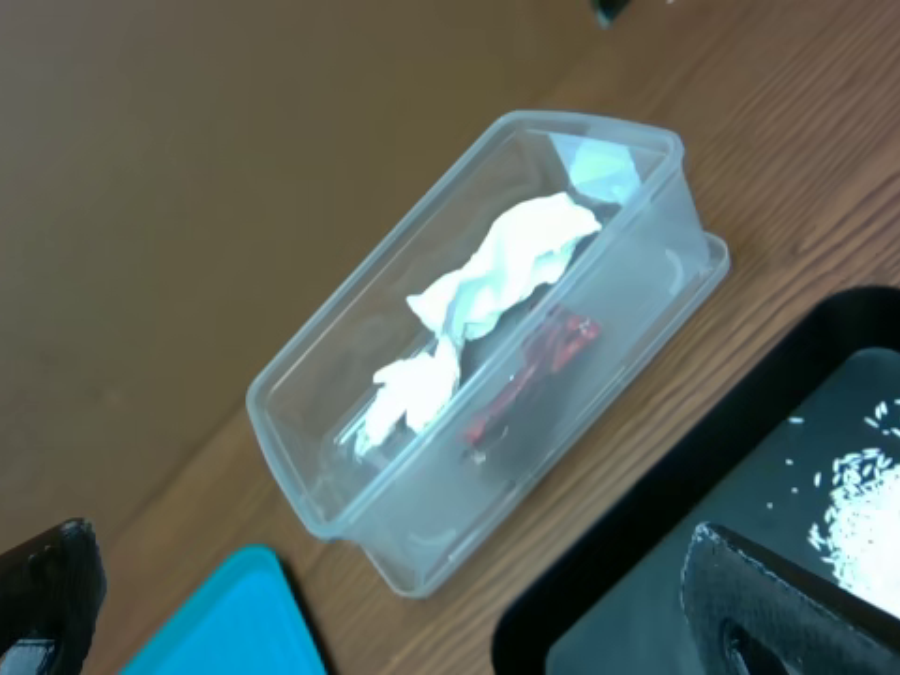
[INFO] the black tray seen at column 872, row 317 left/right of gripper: Right.
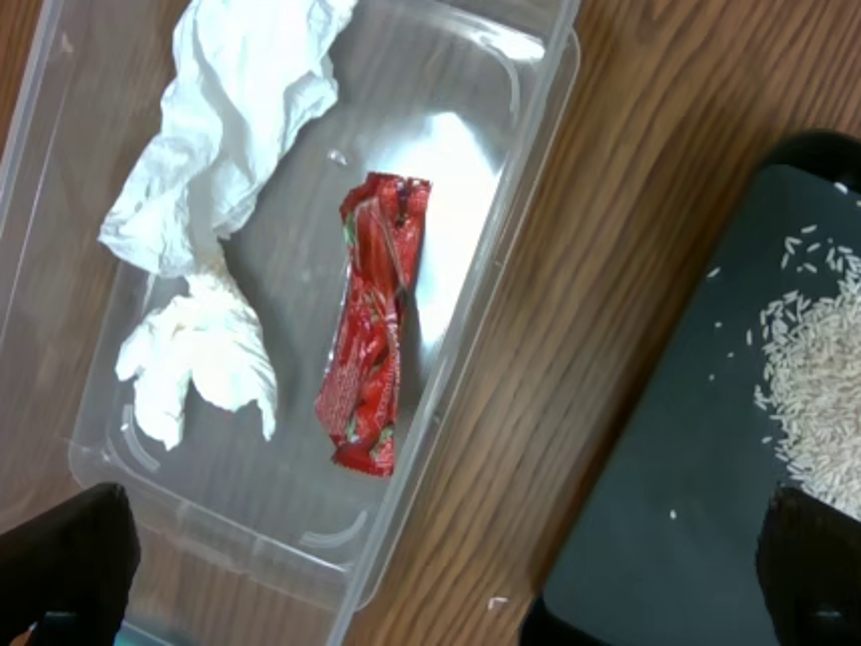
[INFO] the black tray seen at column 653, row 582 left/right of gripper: Right.
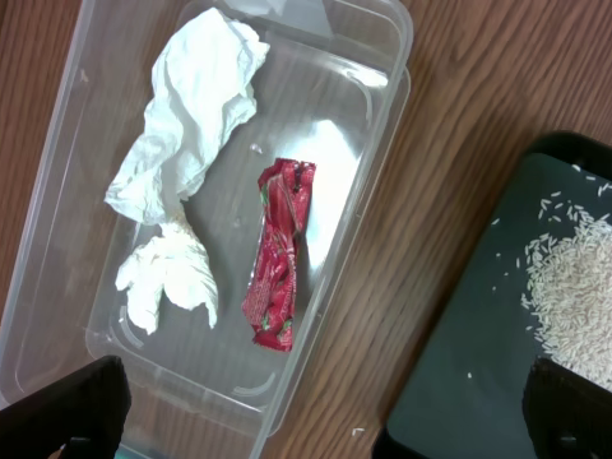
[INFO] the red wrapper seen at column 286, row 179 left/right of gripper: Left.
